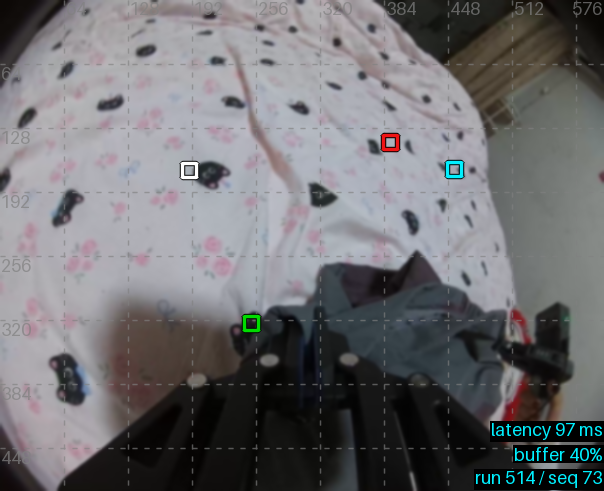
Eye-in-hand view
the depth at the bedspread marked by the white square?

From the viewpoint of this photo, the bedspread marked by the white square is 15.5 centimeters away.

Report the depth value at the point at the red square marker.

The distance between the camera and the point at the red square marker comes out to 32.1 centimeters.

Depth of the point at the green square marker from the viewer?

The point at the green square marker is at a depth of 13.4 centimeters.

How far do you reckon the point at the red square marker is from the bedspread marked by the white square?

The straight-line distance between the point at the red square marker and the bedspread marked by the white square is 30.5 centimeters.

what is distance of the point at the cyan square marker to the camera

In this image, the depth of the point at the cyan square marker is roughly 46.4 centimeters.

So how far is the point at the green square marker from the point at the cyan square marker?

The point at the cyan square marker lies at a distance from the point at the green square marker of about 59.0 centimeters.

